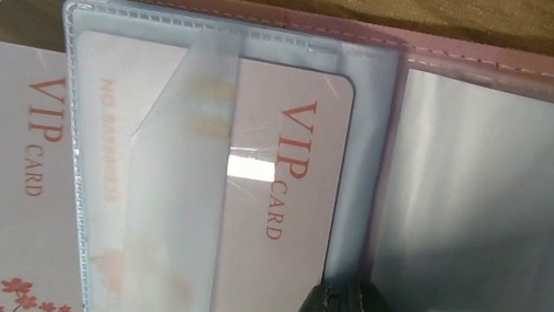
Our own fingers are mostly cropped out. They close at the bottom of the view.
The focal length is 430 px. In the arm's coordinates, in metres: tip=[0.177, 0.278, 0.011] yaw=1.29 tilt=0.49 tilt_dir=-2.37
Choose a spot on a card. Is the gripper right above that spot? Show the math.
Card: at (36, 285)
Going straight down, the gripper lands at: (344, 307)
Offset right in the picture ≈ -0.080 m
Offset up in the picture ≈ -0.002 m
Picture right, in the arm's axes = (cos(yaw), sin(yaw)) = (cos(1.29), sin(1.29)) = (0.277, 0.961)
Picture up, in the arm's axes = (-sin(yaw), cos(yaw)) = (-0.961, 0.277)
Move = offset right × picture right + offset up × picture up = -0.080 × (0.277, 0.961) + (-0.002) × (-0.961, 0.277) = (-0.020, -0.077) m
Target = tip + move = (0.177, 0.278) + (-0.020, -0.077) = (0.157, 0.201) m
Length of the move = √((-0.020)² + (-0.077)²) = 0.080 m
Lined up (within 0.02 m)? 0.080 ≥ 0.02, so no
